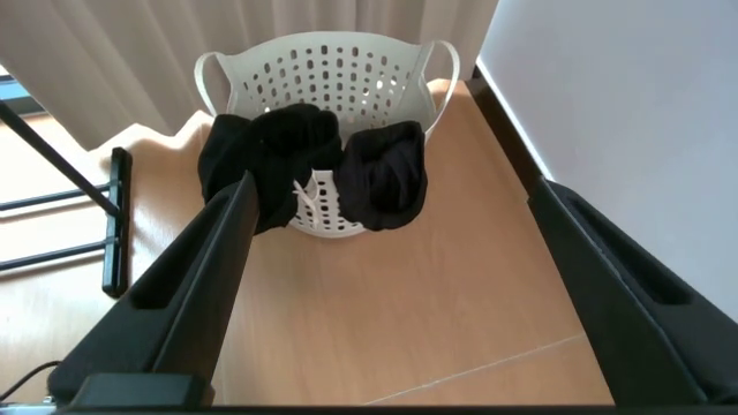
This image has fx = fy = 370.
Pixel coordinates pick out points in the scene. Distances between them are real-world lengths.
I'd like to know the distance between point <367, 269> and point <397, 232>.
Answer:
They're about 12.6 centimeters apart.
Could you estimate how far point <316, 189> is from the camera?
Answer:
It's roughly 65.7 centimeters from the lens.
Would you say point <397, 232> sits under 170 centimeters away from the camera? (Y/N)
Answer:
Y
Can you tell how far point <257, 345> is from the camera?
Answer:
It's 70.2 centimeters away.
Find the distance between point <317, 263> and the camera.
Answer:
Depth: 80.3 centimeters.
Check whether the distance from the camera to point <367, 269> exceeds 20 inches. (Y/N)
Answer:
Y
